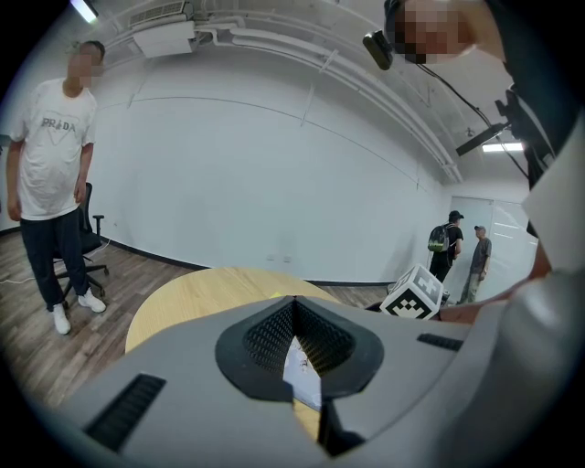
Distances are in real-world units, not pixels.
**Please determine how far apart point [292, 255] and point [354, 164] are. Tell me briefly.**
The distance from point [292, 255] to point [354, 164] is 1.53 metres.

**Who's farther from the camera here, point [420, 197] or point [260, 267]? Answer in a sentence.**
Between point [260, 267] and point [420, 197], the one that lies farther from the camera is point [420, 197].

**Compute the depth of point [292, 255] in camera coordinates. Answer in a sentence.**
The distance between the camera and point [292, 255] comes out to 1.80 metres.

